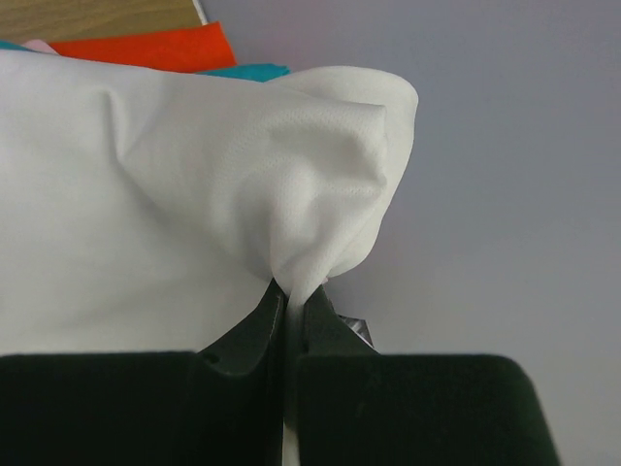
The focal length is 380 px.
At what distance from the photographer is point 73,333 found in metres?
0.190

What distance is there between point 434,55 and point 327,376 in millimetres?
242

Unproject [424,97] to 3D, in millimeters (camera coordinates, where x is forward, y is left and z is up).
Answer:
(248, -73, 90)

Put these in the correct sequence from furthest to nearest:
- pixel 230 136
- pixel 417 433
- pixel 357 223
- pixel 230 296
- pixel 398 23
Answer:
pixel 398 23 → pixel 230 296 → pixel 230 136 → pixel 357 223 → pixel 417 433

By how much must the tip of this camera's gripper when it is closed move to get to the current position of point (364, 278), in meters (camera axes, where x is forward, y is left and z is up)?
(0.262, -0.061, -0.027)

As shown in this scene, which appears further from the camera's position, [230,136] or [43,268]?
[43,268]

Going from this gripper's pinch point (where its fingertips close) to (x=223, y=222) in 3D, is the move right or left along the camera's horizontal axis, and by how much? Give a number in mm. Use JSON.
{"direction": "left", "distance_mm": 31}

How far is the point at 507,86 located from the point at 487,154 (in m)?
0.044

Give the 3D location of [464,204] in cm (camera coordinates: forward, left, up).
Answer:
(27.3, -10.9, 2.2)

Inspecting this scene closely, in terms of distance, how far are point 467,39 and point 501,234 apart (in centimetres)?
13.2

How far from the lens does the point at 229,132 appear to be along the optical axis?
151 millimetres

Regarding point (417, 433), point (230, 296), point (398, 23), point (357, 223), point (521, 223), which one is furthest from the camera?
point (521, 223)

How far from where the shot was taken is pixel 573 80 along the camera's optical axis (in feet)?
0.622

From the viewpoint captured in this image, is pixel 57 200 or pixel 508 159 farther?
pixel 508 159

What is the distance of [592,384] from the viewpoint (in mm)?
311

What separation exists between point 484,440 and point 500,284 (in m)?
0.304

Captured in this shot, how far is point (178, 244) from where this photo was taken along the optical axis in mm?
191

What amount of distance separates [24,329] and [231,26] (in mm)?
265

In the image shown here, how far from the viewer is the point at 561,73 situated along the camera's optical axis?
192 millimetres

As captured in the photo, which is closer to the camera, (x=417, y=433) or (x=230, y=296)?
(x=417, y=433)

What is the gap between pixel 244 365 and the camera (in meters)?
0.068

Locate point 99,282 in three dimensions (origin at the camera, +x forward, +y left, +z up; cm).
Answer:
(19.4, 11.0, -2.4)

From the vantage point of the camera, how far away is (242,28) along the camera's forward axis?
31.0cm

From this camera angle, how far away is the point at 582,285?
0.843 ft

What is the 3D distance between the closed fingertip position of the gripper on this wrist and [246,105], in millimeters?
74

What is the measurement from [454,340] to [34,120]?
37.6 cm

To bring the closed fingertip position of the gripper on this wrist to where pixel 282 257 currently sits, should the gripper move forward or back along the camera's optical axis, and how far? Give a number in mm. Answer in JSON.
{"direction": "back", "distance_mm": 19}
